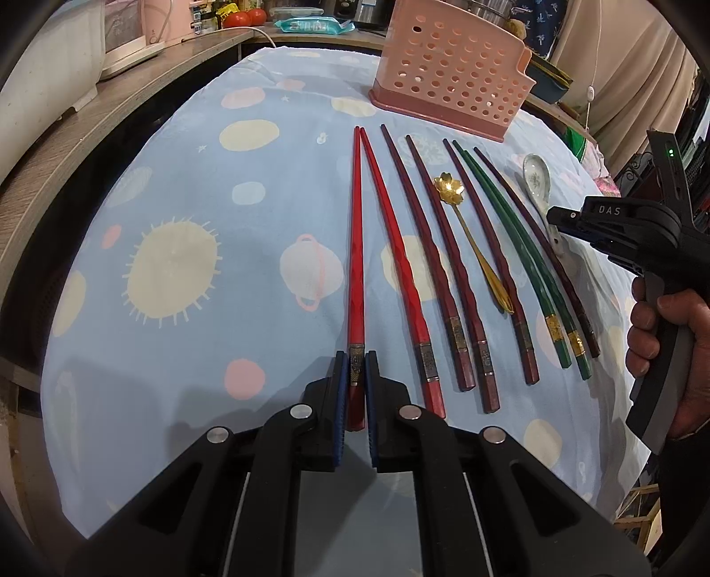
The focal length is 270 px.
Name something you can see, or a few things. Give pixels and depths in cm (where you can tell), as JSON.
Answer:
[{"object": "blue cloth", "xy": [177, 177], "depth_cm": 16.1}, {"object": "wooden shelf", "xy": [111, 102]}, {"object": "gold flower spoon", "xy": [451, 189], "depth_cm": 19.2}]

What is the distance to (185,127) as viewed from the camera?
0.633 ft

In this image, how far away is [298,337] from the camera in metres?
0.126

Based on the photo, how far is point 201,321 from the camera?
11.9 centimetres

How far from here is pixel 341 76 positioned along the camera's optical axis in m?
0.293

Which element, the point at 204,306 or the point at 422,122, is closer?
the point at 204,306

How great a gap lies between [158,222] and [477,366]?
21.3cm

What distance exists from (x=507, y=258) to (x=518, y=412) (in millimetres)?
110

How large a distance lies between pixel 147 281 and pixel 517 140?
0.451 meters

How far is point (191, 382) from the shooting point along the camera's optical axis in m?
0.105

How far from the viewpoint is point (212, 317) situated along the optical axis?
0.121 m

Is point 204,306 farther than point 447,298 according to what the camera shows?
No

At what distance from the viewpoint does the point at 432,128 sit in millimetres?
253

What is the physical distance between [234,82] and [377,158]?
0.236 metres

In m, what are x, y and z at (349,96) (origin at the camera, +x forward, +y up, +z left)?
(0.257, 0.220, 0.007)

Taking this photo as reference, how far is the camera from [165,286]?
0.403 ft

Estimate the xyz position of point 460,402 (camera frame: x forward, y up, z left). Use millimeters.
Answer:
(124, -59, -54)

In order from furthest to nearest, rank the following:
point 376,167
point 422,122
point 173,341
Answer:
point 422,122, point 376,167, point 173,341
